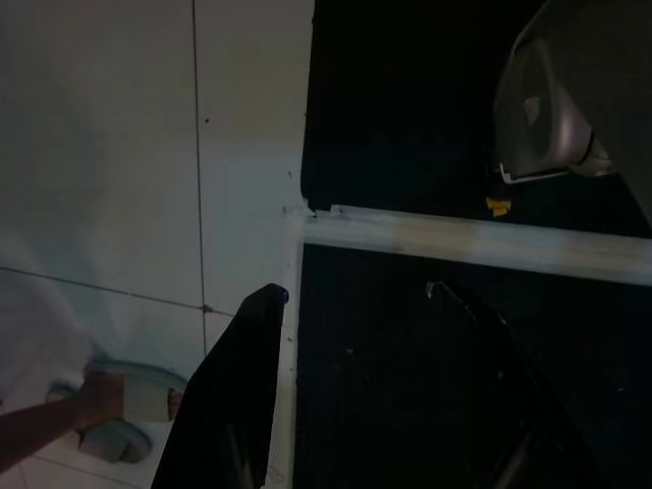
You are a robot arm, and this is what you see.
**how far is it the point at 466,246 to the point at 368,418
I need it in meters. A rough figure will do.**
Approximately 0.40 meters

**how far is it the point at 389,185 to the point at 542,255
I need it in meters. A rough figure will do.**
Approximately 0.25 meters

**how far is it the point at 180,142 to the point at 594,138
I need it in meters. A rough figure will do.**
Approximately 0.64 meters

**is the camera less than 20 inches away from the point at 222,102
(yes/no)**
No

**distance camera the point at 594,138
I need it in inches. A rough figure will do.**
Approximately 9 inches

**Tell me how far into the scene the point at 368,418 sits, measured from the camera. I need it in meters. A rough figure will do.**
Approximately 0.81 meters

